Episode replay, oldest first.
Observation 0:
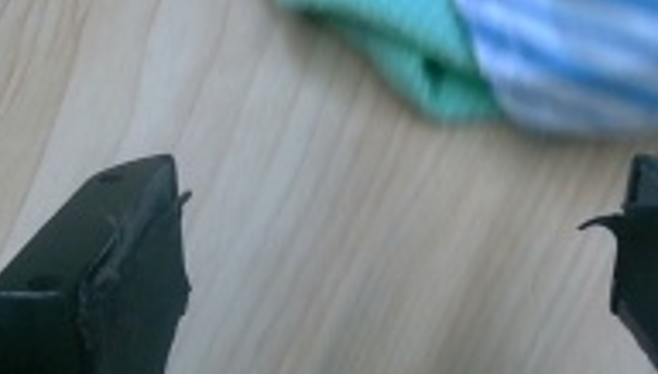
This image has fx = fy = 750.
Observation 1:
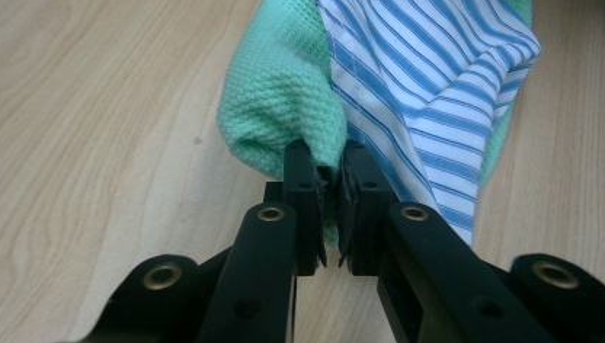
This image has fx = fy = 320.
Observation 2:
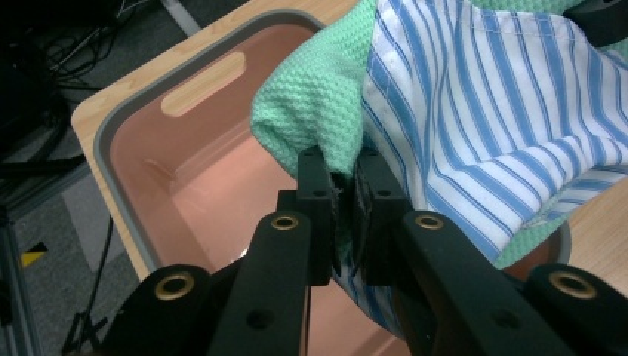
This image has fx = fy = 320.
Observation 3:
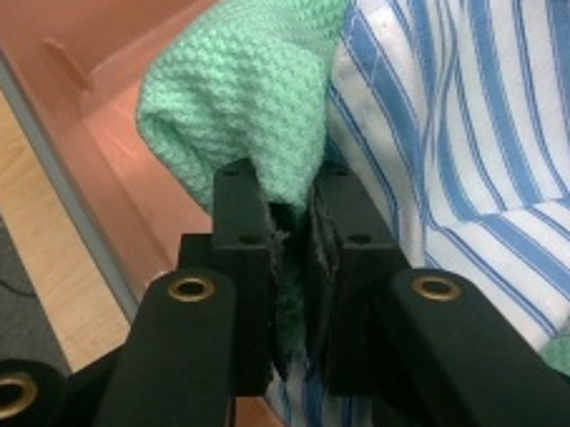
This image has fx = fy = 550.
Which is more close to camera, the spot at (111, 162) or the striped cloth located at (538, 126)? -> The striped cloth located at (538, 126).
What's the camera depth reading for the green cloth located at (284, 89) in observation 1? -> 9.7 cm.
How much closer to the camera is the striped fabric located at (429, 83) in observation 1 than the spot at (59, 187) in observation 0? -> 3.5 cm.
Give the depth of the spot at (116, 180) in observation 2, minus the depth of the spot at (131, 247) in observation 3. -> 3.9 cm.
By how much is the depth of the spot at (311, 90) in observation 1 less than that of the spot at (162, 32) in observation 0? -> 7.8 cm.
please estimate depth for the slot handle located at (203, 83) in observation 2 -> 27.4 cm.
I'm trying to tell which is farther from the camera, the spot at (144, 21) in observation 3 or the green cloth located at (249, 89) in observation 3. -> The spot at (144, 21) in observation 3.
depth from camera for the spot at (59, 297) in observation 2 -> 101.7 cm.
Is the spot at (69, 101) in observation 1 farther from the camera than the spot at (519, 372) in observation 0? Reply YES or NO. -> YES.
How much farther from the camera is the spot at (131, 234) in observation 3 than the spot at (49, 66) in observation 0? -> 2.9 cm.
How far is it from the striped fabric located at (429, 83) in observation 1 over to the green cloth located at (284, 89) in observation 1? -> 6.0 cm.
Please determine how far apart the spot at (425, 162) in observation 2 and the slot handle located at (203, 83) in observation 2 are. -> 22.7 cm.
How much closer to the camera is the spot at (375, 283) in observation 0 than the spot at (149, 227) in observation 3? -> 10.0 cm.
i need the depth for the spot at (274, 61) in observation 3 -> 9.6 cm.
